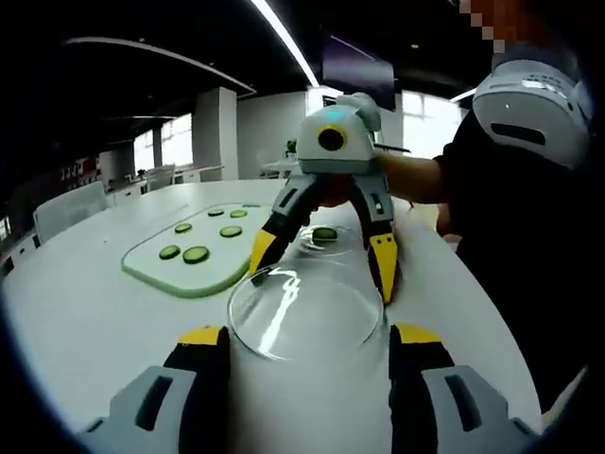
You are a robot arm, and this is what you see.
* **point-to-point distance the spot at pixel <350, 81>–the cucumber slice near <324, 234>:** 35.3 inches
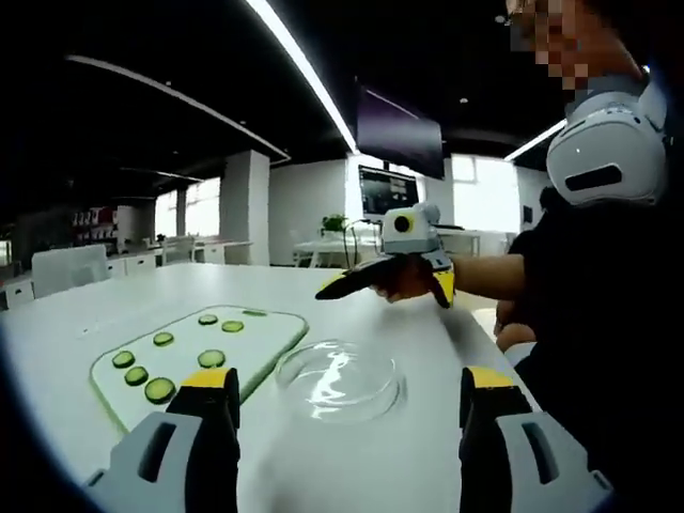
* **point-to-point distance the petri dish near <341, 382>–the cucumber slices near <212, 358>:** 5.4 inches
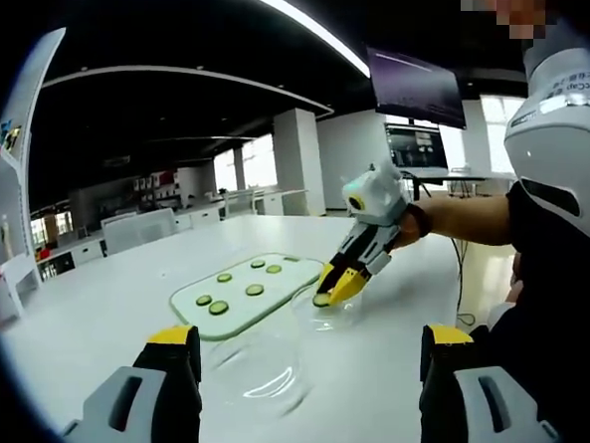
* **point-to-point distance the dish near <328, 317>–the green board near <294, 273>:** 6.0 inches
